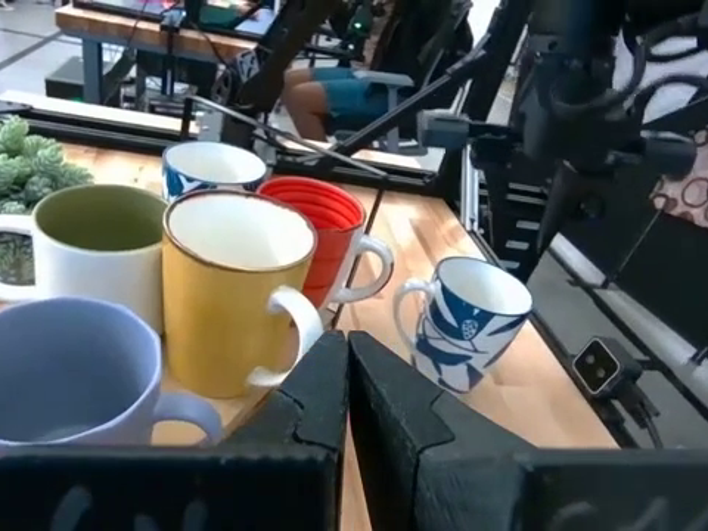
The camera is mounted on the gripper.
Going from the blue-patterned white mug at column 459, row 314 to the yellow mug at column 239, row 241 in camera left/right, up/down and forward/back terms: 17 cm to the left, 6 cm up and 8 cm back.
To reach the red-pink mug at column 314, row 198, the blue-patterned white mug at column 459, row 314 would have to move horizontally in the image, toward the left.
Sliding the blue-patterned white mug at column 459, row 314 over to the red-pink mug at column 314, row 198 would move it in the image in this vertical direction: up.
